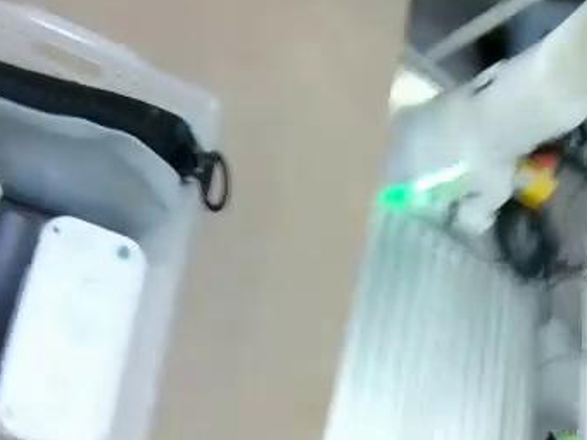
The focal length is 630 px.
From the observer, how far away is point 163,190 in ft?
1.24

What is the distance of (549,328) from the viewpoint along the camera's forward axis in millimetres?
950

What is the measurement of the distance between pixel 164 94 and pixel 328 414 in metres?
0.29

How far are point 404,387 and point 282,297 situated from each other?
31.2cm

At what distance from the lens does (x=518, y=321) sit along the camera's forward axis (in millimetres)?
930

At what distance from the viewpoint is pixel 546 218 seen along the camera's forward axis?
1.01 metres

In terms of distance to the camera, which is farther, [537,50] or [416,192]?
[416,192]

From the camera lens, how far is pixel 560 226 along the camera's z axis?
3.325 ft

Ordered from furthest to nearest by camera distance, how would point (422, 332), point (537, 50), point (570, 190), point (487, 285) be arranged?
point (570, 190), point (487, 285), point (422, 332), point (537, 50)

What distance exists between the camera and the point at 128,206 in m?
0.39

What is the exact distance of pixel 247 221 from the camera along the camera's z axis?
0.52 metres

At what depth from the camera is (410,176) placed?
824 mm

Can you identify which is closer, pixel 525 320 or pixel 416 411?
pixel 416 411

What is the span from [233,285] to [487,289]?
1.746 feet

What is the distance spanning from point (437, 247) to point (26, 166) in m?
0.61

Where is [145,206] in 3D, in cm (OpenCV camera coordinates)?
(-9.4, -1.0, 39.0)

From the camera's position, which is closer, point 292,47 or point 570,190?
point 292,47

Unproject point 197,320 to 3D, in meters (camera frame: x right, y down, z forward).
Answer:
(-0.073, 0.075, 0.464)

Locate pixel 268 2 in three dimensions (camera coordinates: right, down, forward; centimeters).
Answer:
(-2.6, -21.7, 60.0)

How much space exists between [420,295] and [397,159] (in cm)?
18.5

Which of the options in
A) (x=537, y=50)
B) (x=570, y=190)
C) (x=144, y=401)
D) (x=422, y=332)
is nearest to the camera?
(x=144, y=401)

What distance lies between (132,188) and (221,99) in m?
0.18

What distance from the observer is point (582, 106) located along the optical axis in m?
0.66
